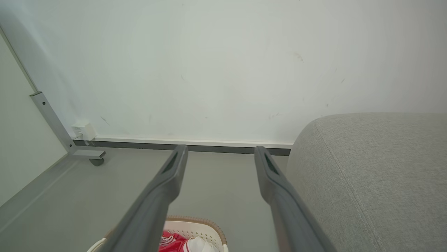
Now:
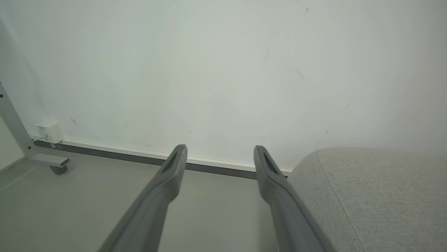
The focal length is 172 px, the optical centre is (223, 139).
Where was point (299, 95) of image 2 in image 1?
[299, 75]
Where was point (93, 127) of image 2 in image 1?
[121, 123]
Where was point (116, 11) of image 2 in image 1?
[133, 18]
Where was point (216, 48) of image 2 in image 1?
[223, 41]
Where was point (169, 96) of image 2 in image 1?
[185, 88]
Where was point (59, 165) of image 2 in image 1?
[98, 157]
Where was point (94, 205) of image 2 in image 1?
[133, 186]
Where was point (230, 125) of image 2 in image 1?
[240, 108]
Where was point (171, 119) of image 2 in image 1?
[188, 108]
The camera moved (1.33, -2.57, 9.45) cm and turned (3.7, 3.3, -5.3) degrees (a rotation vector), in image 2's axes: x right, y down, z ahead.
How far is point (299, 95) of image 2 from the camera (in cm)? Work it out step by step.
Match in image 1: (299, 75)
Lens distortion: small
Without the rotation = (299, 75) rotated by (-3.7, -3.3, 5.3) degrees = (291, 95)
Disparity in x = 291 - 299 = -8 px, too small to triangulate
Depth ~ 52.9 cm
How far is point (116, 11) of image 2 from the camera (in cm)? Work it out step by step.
Match in image 1: (133, 18)
Lens distortion: too large to triangulate
Depth ~ 49.7 cm
